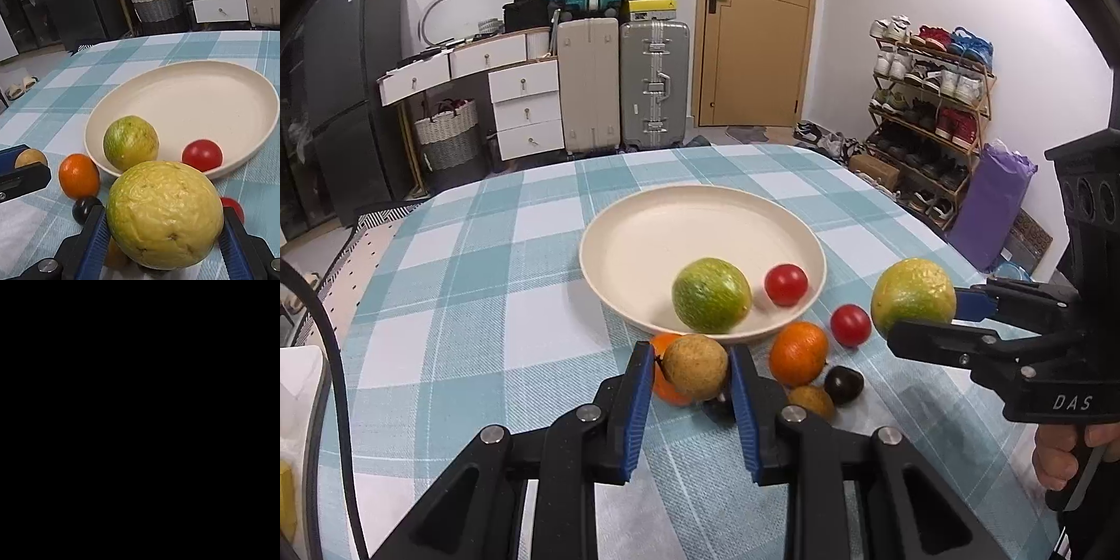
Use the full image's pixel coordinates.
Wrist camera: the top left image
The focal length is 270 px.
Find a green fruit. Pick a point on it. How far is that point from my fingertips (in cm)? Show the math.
Where the fingertips would meet: at (166, 222), depth ≈ 12.9 cm
Green fruit: at (131, 143), depth ≈ 20.8 cm
Ahead = object depth − fingertip depth = 20.8 − 12.9 = 7.9 cm
Right of the fingertips ≈ -2.6 cm
Down from the fingertips ≈ -4.0 cm
Distance = √(ahead² + right² + down²) = √(7.9² + (-2.6)² + (-4.0)²) = 9.2 cm
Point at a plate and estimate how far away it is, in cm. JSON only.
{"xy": [194, 91], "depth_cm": 31.9}
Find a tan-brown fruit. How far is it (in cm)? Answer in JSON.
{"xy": [30, 159], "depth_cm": 17.5}
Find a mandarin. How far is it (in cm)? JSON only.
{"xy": [79, 176], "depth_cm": 21.5}
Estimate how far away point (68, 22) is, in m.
1.953
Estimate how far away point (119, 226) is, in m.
0.098
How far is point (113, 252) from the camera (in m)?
0.167
